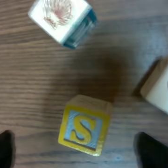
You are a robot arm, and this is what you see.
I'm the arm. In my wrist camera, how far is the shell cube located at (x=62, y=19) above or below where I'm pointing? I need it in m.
Nudge it 0.068 m up.
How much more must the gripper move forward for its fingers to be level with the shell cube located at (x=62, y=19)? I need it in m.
The shell cube located at (x=62, y=19): 0.033 m.
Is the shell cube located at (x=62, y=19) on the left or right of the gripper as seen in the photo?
Left, that's it.
